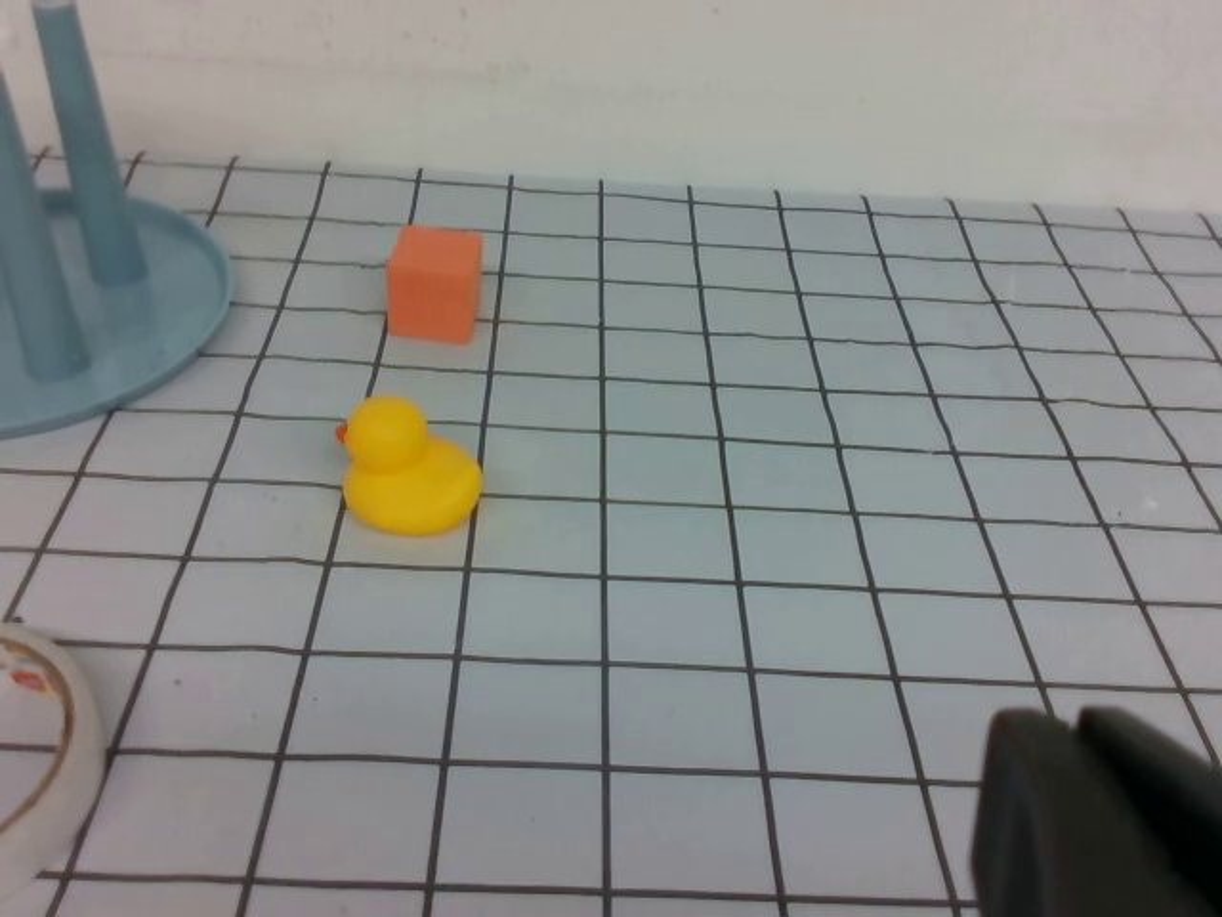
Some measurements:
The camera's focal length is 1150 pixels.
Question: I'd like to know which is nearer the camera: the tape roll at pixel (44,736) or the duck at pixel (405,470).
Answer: The tape roll.

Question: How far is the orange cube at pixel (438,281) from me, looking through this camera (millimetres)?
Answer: The depth is 485 mm.

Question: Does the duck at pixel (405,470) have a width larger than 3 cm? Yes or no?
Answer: Yes.

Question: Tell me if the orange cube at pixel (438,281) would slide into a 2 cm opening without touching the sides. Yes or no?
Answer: No.

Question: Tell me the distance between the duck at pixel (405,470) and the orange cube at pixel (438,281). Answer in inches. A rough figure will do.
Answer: They're about 4 in apart.

